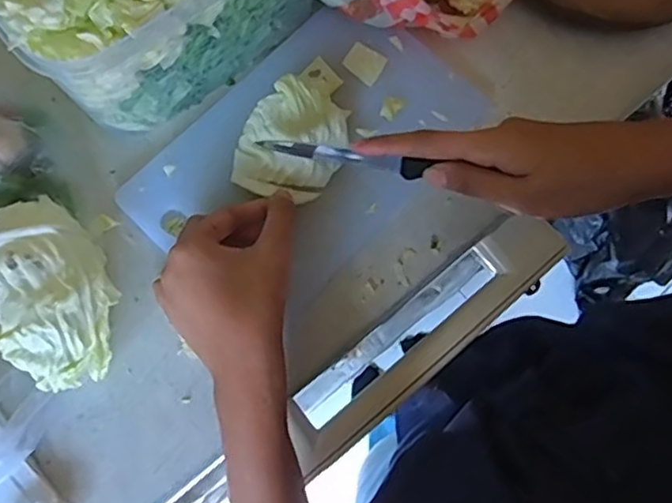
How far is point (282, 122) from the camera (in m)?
0.401
